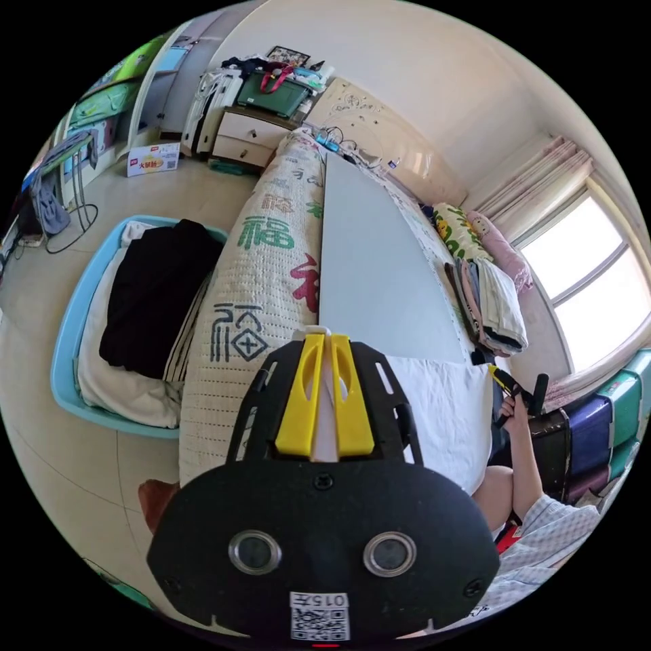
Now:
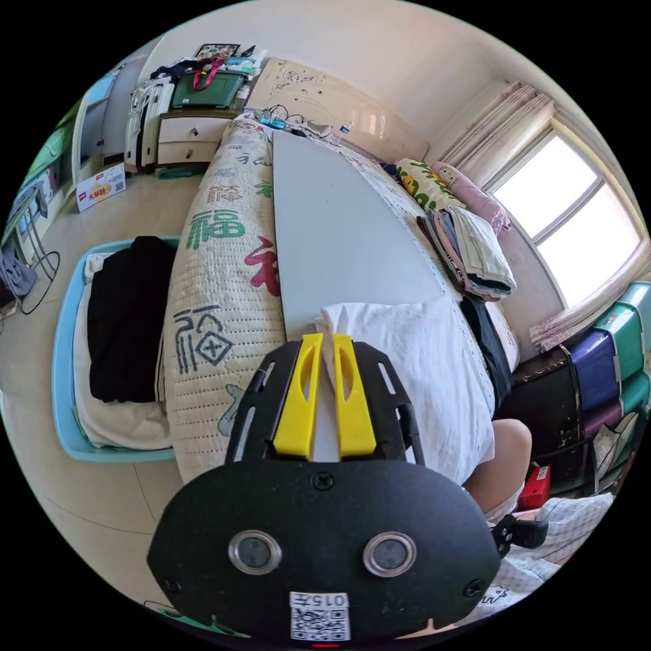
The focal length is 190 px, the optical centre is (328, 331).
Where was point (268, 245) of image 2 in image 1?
[313, 264]
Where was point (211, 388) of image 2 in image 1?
[238, 382]
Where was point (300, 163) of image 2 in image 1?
[348, 191]
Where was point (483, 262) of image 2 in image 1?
[500, 317]
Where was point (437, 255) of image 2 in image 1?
[458, 303]
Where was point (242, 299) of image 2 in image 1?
[283, 307]
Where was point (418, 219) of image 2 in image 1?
[446, 265]
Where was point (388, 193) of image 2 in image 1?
[423, 235]
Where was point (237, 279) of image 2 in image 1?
[281, 288]
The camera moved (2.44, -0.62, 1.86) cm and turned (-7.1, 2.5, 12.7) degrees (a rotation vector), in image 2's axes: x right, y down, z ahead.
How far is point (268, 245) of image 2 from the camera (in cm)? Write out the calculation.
Same point in image 1: (313, 264)
Lens distortion: too large to triangulate
Estimated depth ≈ 25.3 cm
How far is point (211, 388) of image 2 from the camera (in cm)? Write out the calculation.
Same point in image 1: (238, 382)
Lens distortion: too large to triangulate
Estimated depth ≈ 14.9 cm
